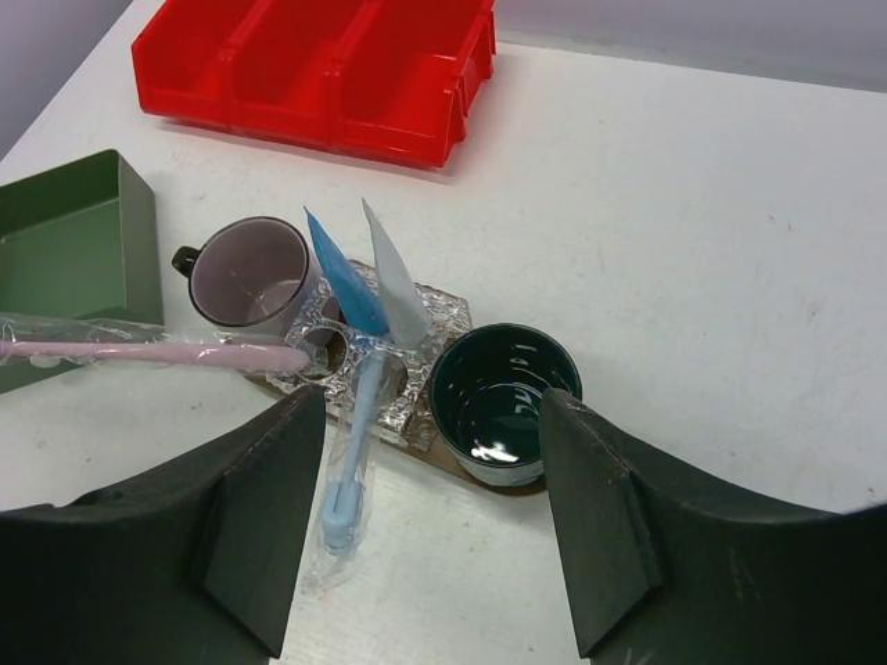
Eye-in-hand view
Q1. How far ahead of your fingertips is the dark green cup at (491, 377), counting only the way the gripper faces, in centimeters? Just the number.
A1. 13.7

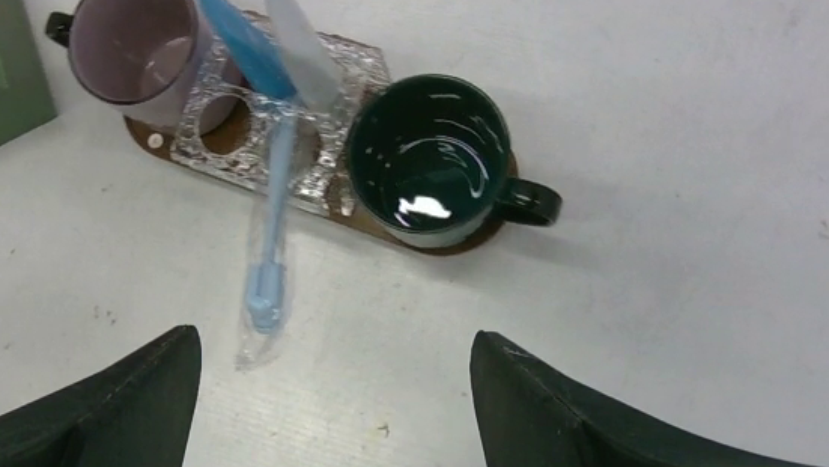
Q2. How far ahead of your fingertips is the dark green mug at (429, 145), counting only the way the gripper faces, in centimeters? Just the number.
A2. 23.4

